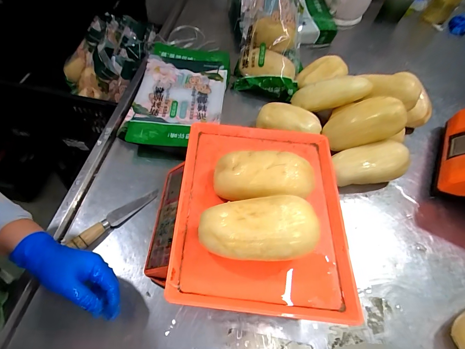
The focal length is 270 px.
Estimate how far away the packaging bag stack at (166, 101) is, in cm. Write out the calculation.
Edge pixels: (184, 47), (162, 146)
Real size ≈ 25.2 cm
Size in the image = √((184 - 162)² + (146 - 47)²) = 101 px
Depth = focal length × real size / size in the image = 270 × 25.2 / 101 = 67.4 cm
